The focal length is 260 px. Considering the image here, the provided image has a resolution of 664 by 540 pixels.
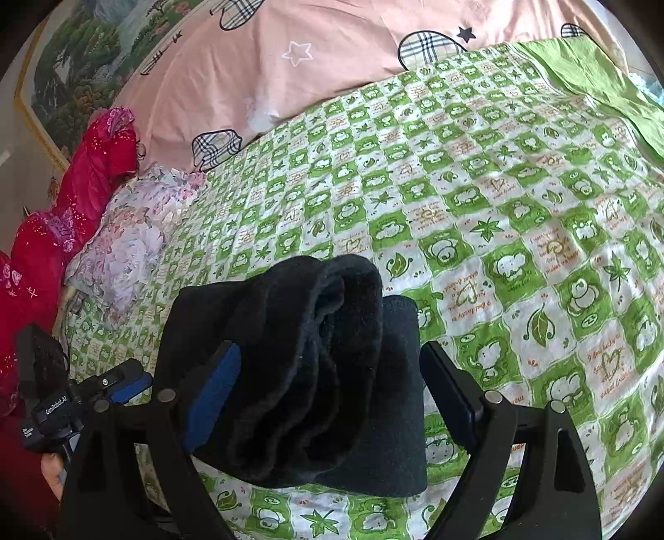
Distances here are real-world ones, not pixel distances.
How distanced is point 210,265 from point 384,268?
0.276 m

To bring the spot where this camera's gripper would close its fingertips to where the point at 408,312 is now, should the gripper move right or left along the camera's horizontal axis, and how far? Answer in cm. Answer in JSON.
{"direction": "right", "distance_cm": 4.7}

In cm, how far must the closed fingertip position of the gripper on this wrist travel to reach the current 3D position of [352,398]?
3.0

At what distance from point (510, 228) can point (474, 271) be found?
51 millimetres

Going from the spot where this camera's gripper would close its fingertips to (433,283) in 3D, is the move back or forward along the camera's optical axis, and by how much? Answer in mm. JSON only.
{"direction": "forward", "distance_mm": 54}

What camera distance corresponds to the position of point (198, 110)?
18.11 inches

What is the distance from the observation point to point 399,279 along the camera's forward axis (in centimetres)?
19.8

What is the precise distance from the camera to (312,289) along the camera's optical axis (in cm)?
10.8

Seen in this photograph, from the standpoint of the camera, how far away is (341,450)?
0.096 m

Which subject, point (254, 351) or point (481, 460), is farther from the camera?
point (254, 351)

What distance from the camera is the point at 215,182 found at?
55.1 cm

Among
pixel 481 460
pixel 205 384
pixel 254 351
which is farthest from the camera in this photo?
pixel 254 351

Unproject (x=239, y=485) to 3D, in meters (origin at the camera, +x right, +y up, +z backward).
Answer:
(-0.073, -0.173, -0.146)

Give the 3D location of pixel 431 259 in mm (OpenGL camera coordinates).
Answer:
(82, 12, -194)

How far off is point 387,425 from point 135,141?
2.758ft

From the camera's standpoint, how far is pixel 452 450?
10.9cm

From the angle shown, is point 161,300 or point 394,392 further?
point 161,300

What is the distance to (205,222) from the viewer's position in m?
0.455

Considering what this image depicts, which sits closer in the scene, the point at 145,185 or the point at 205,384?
the point at 205,384

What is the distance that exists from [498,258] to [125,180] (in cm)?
90.4

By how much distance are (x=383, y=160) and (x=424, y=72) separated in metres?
0.256

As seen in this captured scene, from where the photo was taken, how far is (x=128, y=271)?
1.518ft

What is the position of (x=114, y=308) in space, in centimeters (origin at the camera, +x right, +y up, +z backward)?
(-51.7, -8.3, -45.2)

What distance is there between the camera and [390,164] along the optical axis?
308 mm

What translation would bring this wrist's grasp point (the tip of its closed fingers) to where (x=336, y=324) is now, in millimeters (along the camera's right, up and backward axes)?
(2, 12, 3)

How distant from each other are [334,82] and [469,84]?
0.263m

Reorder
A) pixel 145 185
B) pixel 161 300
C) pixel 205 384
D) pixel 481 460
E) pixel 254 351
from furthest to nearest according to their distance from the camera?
pixel 145 185 > pixel 161 300 > pixel 254 351 > pixel 205 384 > pixel 481 460
